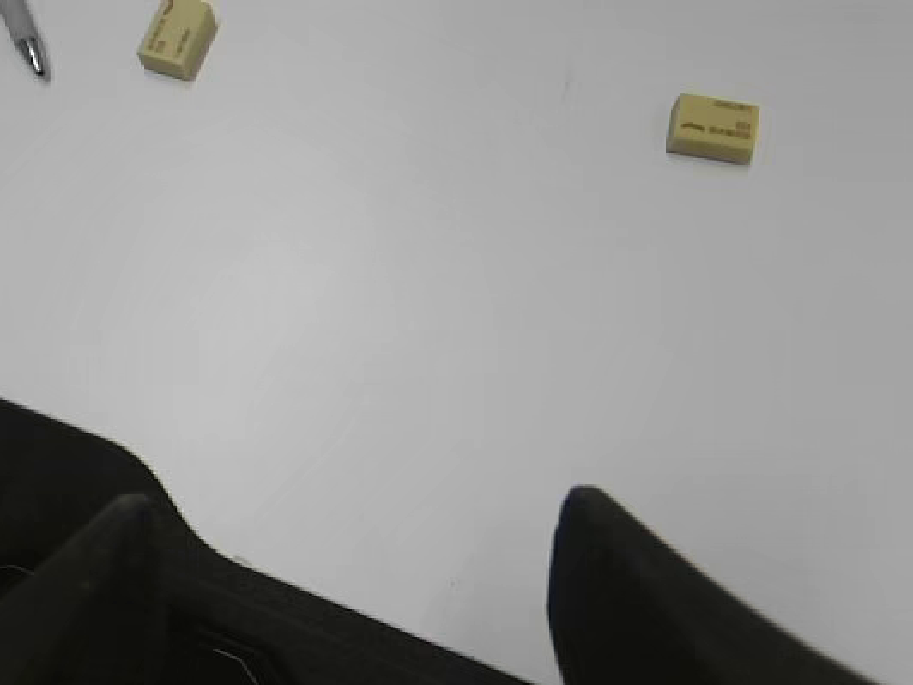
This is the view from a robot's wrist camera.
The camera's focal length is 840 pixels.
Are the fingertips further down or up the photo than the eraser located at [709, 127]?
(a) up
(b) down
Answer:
(b)
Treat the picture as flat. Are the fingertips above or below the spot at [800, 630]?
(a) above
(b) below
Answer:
(a)
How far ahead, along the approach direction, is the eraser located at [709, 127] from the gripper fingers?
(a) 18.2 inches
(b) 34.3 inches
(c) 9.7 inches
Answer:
(c)
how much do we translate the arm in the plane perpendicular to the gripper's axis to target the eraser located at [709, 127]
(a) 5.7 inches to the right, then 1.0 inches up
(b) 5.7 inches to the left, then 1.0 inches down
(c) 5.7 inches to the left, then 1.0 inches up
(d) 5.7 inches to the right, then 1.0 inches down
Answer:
(a)
